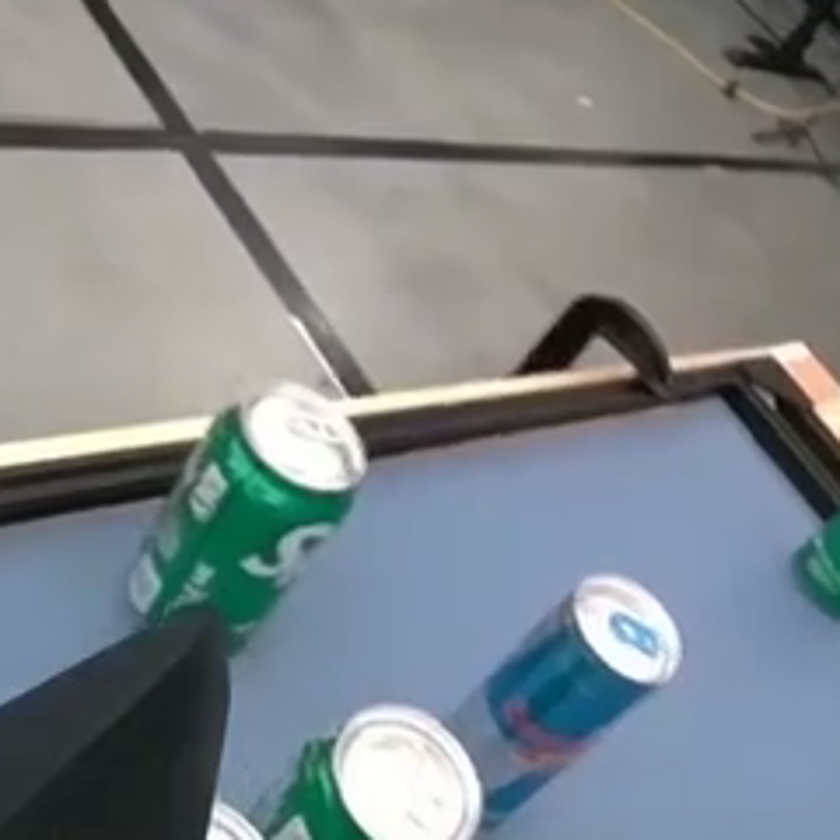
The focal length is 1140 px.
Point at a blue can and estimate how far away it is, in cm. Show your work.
Position in the image: (589, 663)
Edges: (517, 648), (595, 738)
Size in pixels = √((595 - 517)² + (738 - 648)²) = 119 px
True size ≈ 4.8 cm
Distance from the camera = focal length × true size / size in pixels = 1140 × 4.8 / 119 = 46.0 cm
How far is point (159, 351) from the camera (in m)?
1.759
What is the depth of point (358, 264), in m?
2.165
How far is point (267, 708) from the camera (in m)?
0.521
